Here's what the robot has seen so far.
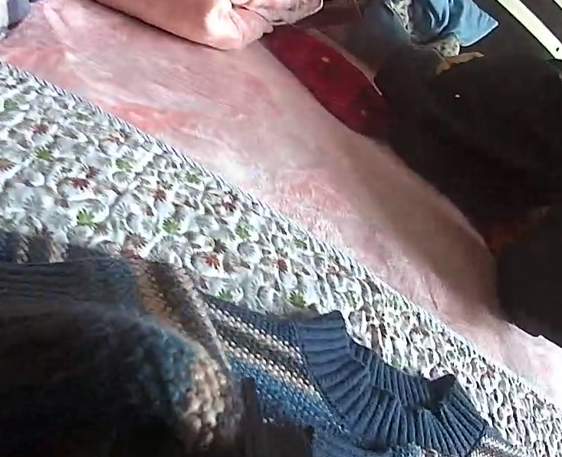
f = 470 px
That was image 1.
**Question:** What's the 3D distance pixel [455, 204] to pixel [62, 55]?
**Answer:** 60 cm.

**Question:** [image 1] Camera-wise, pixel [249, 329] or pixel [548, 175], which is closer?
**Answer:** Pixel [249, 329].

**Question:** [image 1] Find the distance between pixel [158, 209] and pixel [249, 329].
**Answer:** 11 cm.

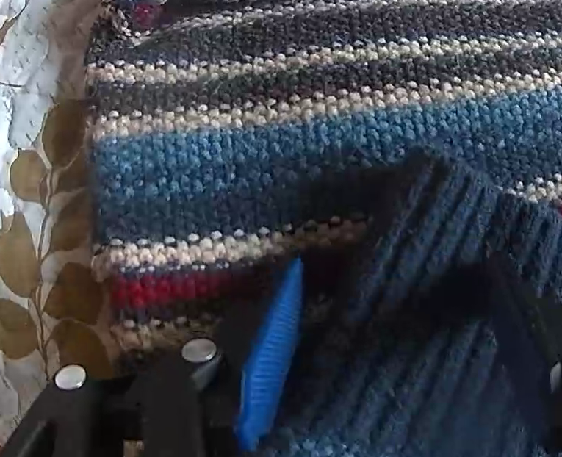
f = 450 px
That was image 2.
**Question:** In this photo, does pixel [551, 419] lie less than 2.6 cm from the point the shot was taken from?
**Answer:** No.

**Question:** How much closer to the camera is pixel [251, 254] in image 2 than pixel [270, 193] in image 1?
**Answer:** 30 cm.

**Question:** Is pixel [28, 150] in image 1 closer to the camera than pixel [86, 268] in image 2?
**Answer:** No.

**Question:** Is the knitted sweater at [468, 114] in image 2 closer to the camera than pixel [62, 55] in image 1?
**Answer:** Yes.

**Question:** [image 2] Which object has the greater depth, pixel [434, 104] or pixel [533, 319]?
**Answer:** Pixel [434, 104].

